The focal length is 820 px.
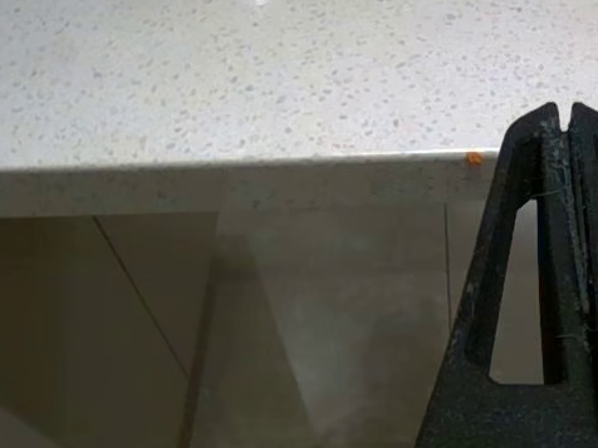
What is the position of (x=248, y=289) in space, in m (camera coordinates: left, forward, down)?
(0.073, 1.370, 0.102)

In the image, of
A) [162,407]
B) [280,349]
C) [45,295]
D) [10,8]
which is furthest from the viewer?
[280,349]

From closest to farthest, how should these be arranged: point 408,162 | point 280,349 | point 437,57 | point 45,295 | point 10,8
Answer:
point 408,162
point 437,57
point 10,8
point 45,295
point 280,349

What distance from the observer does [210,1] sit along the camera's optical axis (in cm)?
46.4

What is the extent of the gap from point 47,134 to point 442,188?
7.27 inches

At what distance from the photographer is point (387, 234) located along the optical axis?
1389 mm

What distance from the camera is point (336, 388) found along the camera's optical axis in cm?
124.1

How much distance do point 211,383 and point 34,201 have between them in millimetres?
898

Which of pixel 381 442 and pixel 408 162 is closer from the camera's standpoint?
pixel 408 162

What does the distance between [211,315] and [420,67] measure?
98.4 cm

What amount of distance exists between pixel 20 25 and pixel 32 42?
0.66 inches

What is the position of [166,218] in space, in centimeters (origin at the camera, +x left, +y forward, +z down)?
(15.5, 107.7, -0.8)

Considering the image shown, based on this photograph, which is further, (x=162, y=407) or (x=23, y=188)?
(x=162, y=407)

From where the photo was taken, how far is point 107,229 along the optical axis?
2.951ft

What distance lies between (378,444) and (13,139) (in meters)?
0.87

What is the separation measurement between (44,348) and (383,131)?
0.48m

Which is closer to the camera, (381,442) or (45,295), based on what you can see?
(45,295)

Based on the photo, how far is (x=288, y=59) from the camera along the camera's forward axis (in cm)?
42.8

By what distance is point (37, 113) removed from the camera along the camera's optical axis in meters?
0.43

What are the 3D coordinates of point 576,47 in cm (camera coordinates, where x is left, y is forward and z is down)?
(-14.3, 40.7, -9.3)

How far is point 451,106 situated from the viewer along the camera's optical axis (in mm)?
393

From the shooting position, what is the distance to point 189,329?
1168 mm

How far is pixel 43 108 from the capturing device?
0.43m
